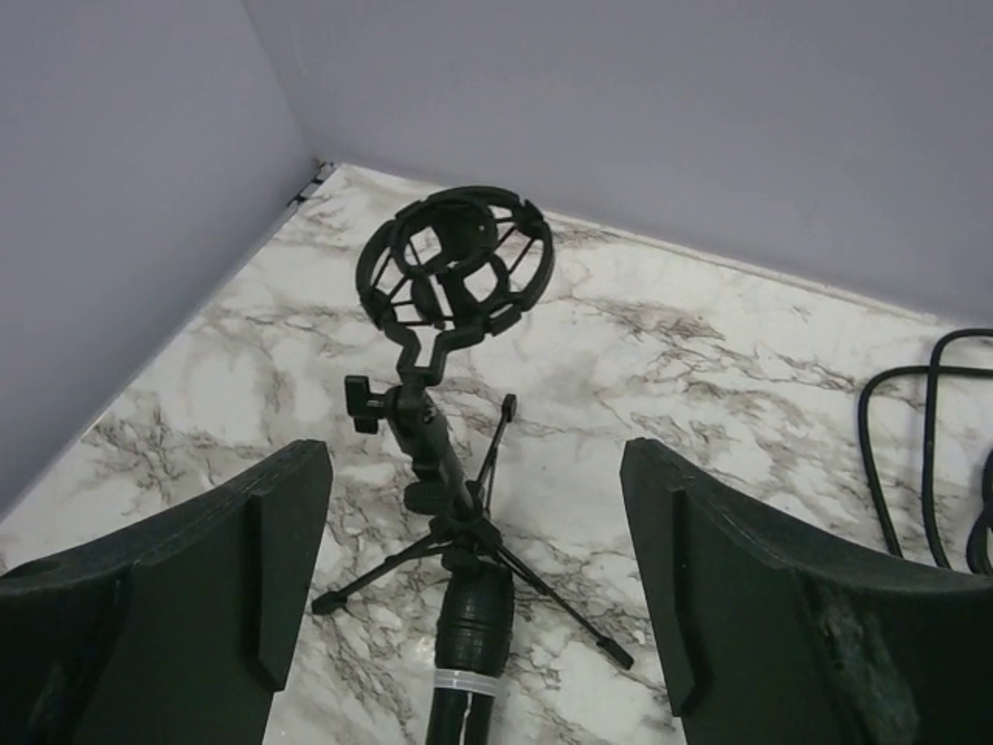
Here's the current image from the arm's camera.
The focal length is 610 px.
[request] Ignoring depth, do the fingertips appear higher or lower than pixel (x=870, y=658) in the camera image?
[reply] Higher.
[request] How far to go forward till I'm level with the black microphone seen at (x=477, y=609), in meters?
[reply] 0.040 m.
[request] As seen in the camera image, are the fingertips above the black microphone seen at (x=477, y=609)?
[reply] Yes.
